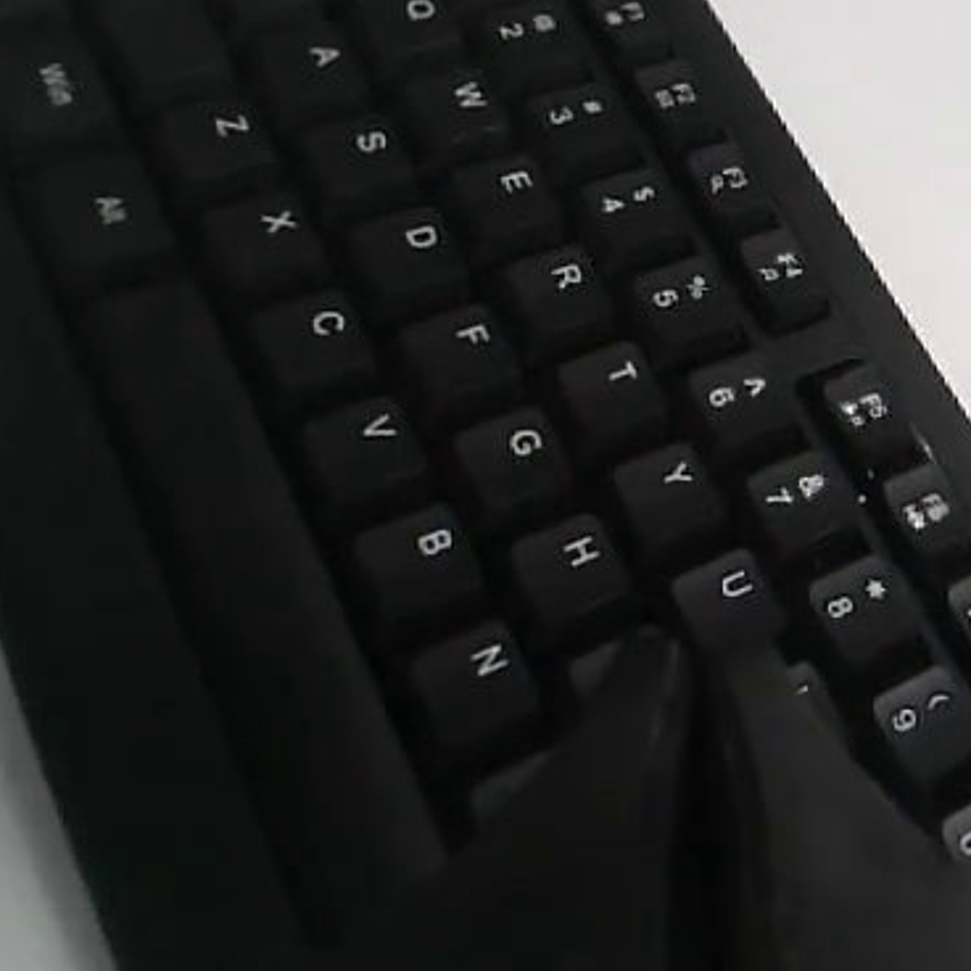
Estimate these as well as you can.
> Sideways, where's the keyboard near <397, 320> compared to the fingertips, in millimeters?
left by 44 millimeters
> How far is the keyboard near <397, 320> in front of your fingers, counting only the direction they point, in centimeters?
9.4 centimeters
